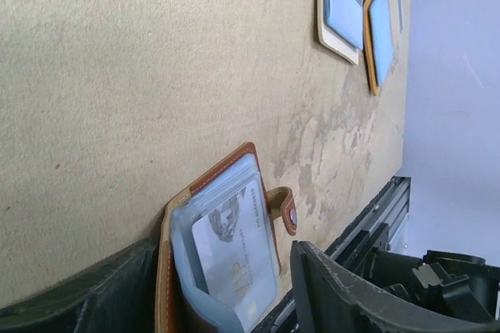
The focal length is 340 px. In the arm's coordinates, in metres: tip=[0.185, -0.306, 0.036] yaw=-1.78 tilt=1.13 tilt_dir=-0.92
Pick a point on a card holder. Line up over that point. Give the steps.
Card holder: pixel (201, 330)
Spot straight below the gripper: (200, 241)
Gap right in the picture: about -0.037 m
Gap up in the picture: about -0.016 m
Picture right, in the arm's axes = (cos(yaw), sin(yaw)) = (cos(-1.78), sin(-1.78)) = (-0.208, -0.978)
Picture up, in the arm's axes = (-sin(yaw), cos(yaw)) = (0.978, -0.208)
Move = gap right * picture right + gap up * picture up = -0.037 * (-0.208, -0.978) + (-0.016) * (0.978, -0.208) = (-0.008, 0.040) m
New position = tip + move = (0.185, -0.306) + (-0.008, 0.040) = (0.177, -0.266) m
Length of the move = sqrt((-0.008)^2 + 0.040^2) = 0.041 m
Lined up before the move (within 0.02 m)? 0.041 >= 0.02, so no
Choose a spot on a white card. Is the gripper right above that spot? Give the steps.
White card: pixel (229, 231)
Spot straight below the gripper: (200, 241)
Gap right in the picture: about 0.022 m
Gap up in the picture: about 0.002 m
Picture right, in the arm's axes = (cos(yaw), sin(yaw)) = (cos(-1.78), sin(-1.78)) = (-0.208, -0.978)
Picture up, in the arm's axes = (-sin(yaw), cos(yaw)) = (0.978, -0.208)
Move = gap right * picture right + gap up * picture up = 0.022 * (-0.208, -0.978) + 0.002 * (0.978, -0.208) = (-0.003, -0.022) m
New position = tip + move = (0.185, -0.306) + (-0.003, -0.022) = (0.182, -0.328) m
Length of the move = sqrt((-0.003)^2 + (-0.022)^2) = 0.022 m
Lined up (within 0.02 m)? 0.022 >= 0.02, so no
